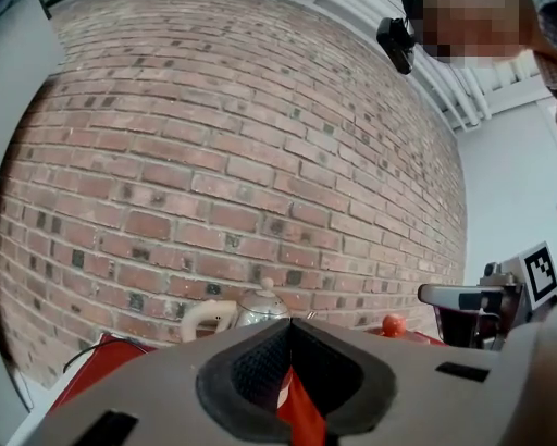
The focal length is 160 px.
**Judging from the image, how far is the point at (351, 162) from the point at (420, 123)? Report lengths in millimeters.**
826

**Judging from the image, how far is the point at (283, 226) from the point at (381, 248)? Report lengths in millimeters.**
371

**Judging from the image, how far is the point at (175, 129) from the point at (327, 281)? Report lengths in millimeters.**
550

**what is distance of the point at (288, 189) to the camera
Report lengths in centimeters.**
41.3

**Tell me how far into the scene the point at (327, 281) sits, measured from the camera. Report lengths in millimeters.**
426

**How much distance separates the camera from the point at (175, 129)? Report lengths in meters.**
0.336

